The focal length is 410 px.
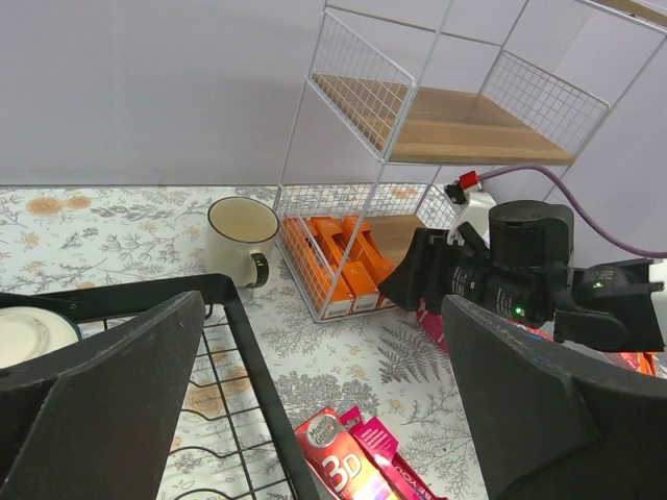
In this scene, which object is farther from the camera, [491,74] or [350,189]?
[350,189]

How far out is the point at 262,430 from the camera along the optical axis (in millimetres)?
401

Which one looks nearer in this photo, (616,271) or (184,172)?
(616,271)

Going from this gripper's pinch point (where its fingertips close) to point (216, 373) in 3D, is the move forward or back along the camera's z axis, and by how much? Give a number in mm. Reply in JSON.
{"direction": "forward", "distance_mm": 262}

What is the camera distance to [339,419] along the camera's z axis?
0.396 metres

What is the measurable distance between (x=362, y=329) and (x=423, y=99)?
0.310 meters

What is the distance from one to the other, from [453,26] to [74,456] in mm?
783

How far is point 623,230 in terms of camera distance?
748 millimetres

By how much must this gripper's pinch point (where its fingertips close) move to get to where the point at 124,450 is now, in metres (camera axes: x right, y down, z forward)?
(-0.045, 0.027, -0.056)

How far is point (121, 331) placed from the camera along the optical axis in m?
0.102

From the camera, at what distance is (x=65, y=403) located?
0.072m

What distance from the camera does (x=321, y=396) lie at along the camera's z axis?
17.86 inches

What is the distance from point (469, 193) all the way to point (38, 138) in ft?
1.856

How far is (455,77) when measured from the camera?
758 millimetres

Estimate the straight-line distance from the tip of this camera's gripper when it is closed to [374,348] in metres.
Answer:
0.396

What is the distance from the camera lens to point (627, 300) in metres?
0.329

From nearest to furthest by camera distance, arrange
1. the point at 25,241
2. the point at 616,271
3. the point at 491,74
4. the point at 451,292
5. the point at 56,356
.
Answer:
the point at 56,356 < the point at 616,271 < the point at 451,292 < the point at 25,241 < the point at 491,74

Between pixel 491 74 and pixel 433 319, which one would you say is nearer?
pixel 433 319

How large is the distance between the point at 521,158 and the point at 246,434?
423 millimetres

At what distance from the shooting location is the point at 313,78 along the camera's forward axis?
1.622 feet

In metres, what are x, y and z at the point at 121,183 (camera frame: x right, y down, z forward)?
(-0.320, -0.110, 0.637)

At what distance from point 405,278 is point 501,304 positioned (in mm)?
121

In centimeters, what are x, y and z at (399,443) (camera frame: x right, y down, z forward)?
(8.0, 20.4, 43.9)

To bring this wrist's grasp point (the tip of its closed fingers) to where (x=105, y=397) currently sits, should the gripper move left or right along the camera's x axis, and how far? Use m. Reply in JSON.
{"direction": "left", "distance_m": 0.045}

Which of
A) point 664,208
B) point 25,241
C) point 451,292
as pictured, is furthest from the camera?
point 664,208

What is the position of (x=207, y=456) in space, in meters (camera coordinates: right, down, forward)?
(-0.108, 0.186, 0.372)

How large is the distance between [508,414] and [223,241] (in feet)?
1.357
